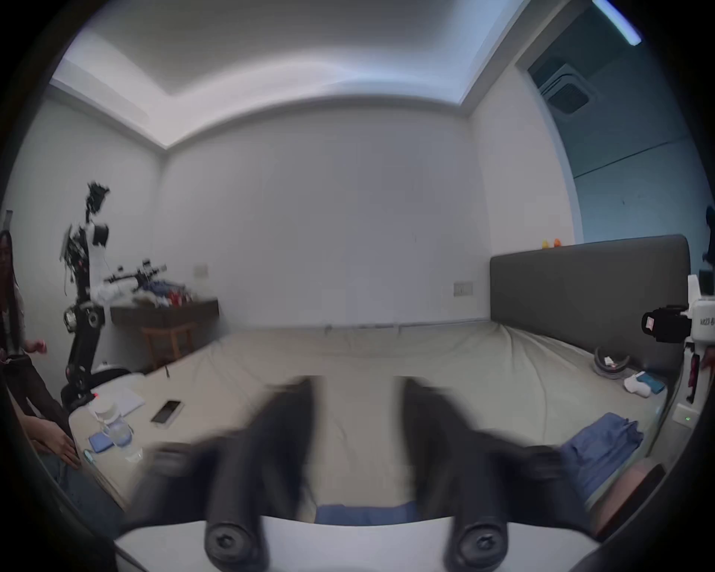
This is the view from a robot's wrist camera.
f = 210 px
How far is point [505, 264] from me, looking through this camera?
about 1.26 meters
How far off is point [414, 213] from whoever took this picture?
about 1.48 meters
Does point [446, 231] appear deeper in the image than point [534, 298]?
yes
